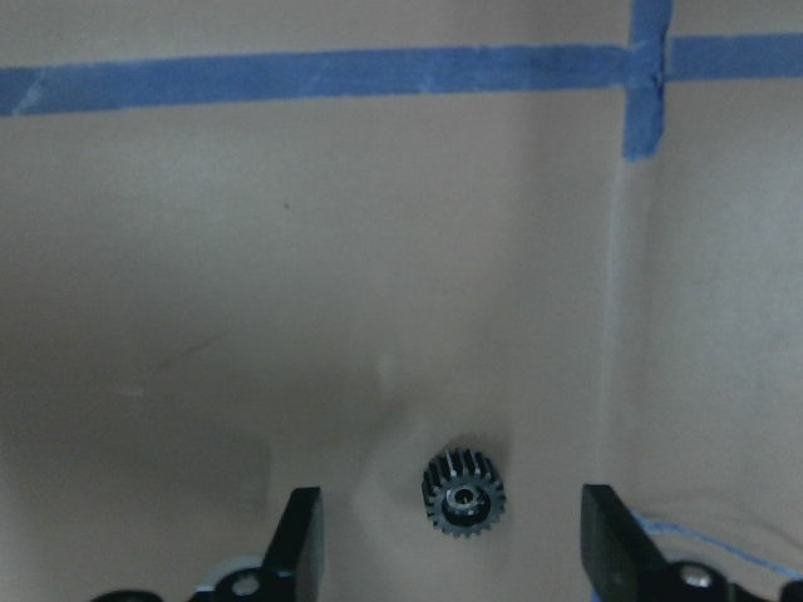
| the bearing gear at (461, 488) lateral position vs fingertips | 0.3 cm to the right |
